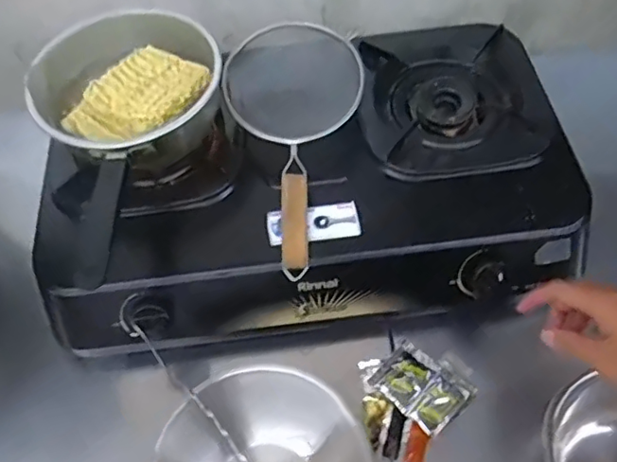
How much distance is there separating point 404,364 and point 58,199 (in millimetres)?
413

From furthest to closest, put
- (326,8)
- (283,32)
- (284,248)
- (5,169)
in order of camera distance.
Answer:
(5,169)
(326,8)
(283,32)
(284,248)

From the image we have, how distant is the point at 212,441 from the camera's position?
512mm

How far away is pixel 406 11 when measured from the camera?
103.8 centimetres

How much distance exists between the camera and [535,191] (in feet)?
1.95

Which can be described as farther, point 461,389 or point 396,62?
point 396,62

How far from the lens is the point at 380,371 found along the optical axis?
60.8 centimetres

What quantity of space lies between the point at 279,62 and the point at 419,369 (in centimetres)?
39.3

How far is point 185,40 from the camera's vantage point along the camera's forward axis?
2.055 ft

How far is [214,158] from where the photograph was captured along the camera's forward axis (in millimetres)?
747

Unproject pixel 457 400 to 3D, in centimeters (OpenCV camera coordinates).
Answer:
(15.2, 17.3, 58.4)

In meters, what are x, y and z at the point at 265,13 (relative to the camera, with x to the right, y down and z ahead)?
(-0.075, -0.381, 1.005)

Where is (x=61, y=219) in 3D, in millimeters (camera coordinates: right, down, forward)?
(-260, -12, 604)

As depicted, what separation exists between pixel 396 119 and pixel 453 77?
8.3 centimetres

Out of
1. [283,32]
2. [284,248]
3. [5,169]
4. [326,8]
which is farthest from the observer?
[5,169]

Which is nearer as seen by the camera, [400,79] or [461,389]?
[461,389]

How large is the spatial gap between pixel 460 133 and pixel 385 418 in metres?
0.34

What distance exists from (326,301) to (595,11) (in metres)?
0.81

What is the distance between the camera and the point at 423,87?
2.265 ft

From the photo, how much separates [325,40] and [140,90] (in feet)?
0.72

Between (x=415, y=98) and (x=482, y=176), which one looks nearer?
(x=482, y=176)

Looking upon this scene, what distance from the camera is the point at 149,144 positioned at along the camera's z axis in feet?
1.80

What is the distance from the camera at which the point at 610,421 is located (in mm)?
564
